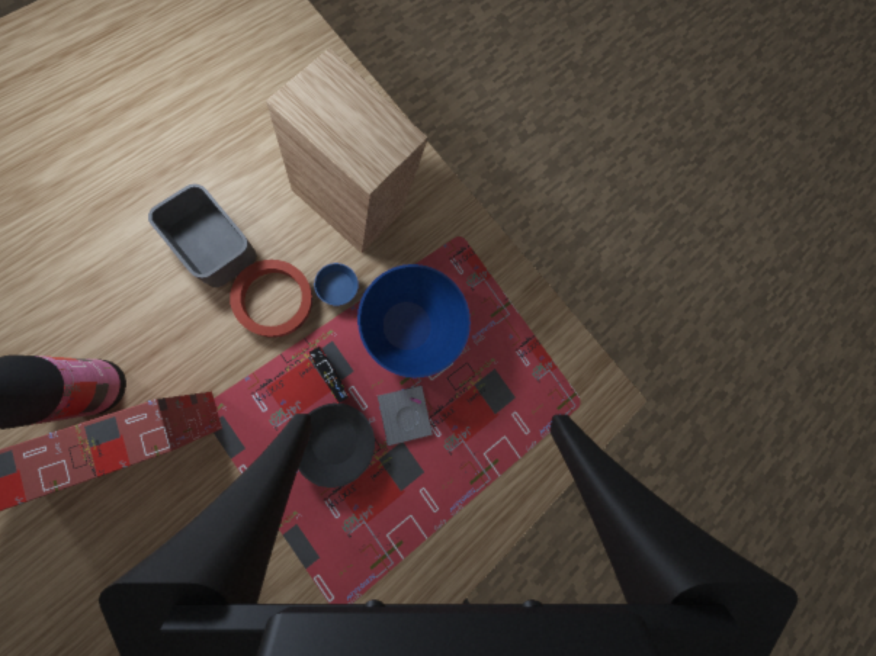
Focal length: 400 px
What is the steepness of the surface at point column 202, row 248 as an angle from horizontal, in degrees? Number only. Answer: 0
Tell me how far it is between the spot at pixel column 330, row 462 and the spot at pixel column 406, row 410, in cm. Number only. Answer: 12
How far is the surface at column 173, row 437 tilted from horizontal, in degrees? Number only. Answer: 89
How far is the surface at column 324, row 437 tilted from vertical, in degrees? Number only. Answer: 90
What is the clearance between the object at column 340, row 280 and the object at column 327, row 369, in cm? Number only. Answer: 6
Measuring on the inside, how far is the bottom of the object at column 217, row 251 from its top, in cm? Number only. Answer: 5
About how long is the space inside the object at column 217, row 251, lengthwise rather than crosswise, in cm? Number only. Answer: 10
